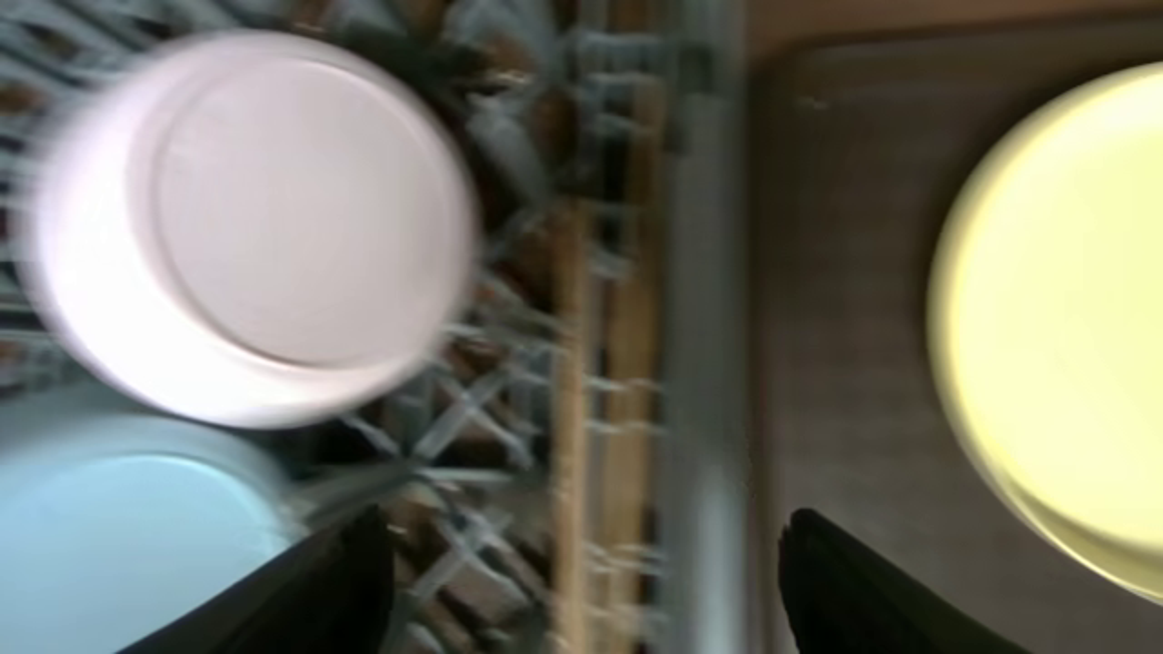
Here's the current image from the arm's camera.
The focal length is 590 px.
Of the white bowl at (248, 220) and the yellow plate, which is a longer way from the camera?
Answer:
My answer is the yellow plate.
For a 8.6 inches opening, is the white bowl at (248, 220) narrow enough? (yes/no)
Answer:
yes
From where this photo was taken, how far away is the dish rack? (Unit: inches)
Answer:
8.7 inches, roughly.
